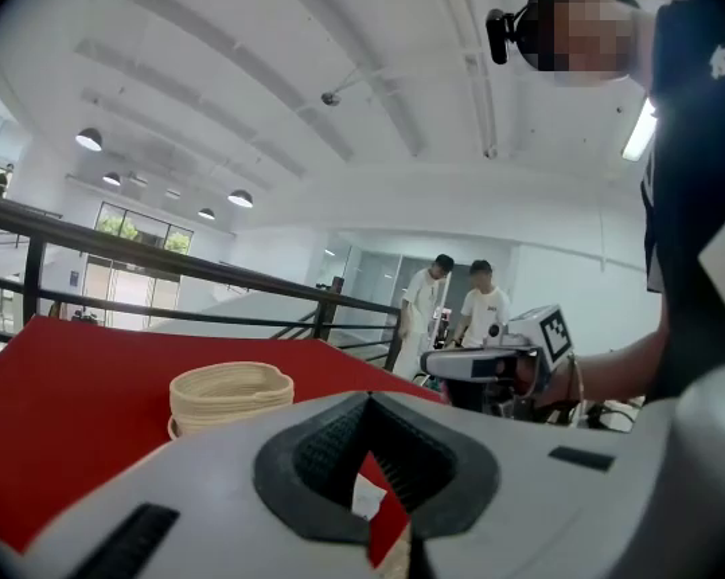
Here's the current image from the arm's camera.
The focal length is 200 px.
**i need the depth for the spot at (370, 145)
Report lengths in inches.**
132.8 in or so.

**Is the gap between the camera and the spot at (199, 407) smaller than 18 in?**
yes

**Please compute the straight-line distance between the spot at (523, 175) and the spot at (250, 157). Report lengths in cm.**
I'd say 570.0 cm.

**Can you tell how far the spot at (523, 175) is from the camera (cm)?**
I'd say 223.0 cm.

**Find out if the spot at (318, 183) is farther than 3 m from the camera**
yes

